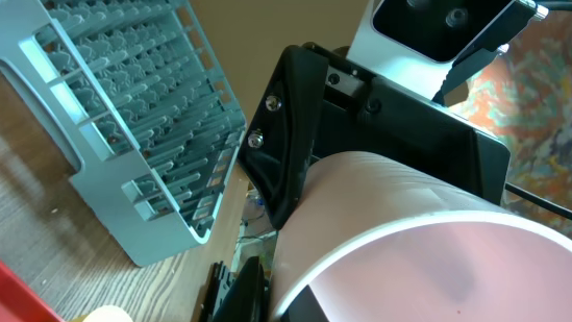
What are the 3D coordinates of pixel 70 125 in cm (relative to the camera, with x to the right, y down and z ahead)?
(-24.6, -4.0, 37.3)

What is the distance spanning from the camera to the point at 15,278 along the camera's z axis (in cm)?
29.5

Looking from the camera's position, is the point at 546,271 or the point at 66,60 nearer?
the point at 546,271

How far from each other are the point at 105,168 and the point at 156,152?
0.589 ft

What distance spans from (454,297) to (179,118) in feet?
2.13

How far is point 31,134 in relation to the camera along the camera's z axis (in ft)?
1.23

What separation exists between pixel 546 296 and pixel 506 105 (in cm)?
261.2

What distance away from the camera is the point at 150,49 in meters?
0.65

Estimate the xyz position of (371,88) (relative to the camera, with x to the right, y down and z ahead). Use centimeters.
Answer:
(4.0, -3.4, 16.0)

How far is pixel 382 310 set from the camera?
124mm

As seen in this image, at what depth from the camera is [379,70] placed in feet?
0.57

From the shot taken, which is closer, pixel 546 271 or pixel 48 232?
pixel 546 271

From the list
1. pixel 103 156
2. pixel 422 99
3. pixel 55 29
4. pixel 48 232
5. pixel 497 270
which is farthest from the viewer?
pixel 103 156

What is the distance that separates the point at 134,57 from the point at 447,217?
25.22 inches

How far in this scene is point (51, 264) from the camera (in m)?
0.35

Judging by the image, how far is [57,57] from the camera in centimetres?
34.7

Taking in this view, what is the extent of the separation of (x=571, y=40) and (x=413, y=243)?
2.69 m

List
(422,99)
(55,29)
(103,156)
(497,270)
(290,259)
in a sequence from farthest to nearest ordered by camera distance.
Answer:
(103,156) → (55,29) → (422,99) → (497,270) → (290,259)

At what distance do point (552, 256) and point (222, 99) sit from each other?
0.84 meters

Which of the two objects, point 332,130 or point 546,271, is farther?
point 332,130

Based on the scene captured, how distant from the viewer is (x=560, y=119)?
2.31 meters

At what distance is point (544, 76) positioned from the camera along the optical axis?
218.2 cm

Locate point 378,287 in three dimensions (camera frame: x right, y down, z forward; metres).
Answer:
(0.034, 0.046, 0.126)
